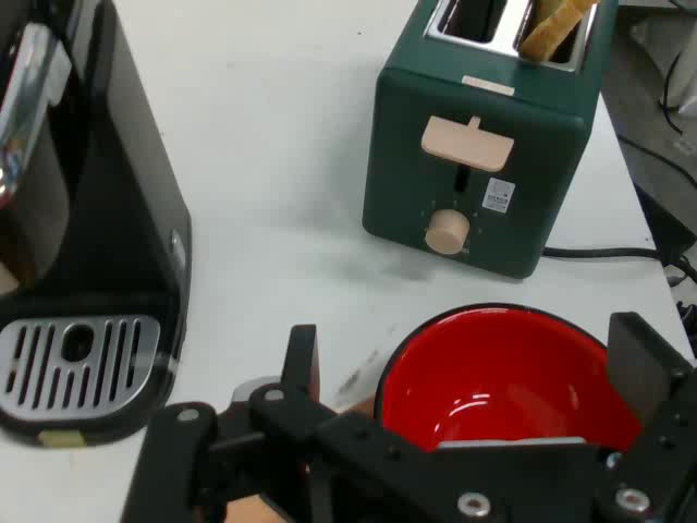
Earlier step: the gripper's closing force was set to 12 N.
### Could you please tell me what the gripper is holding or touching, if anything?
The gripper's jaws are open around the red bowl, but it isn't clear whether they are touching it.

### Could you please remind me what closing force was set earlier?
12 N

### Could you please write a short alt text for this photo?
A robot gripper's view of a white table with kitchen appliances and a shiny bowl.

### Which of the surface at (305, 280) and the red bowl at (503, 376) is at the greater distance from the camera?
surface at (305, 280)

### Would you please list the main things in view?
Toaster with bread, coffee machine, red bowl, black gripper, white table

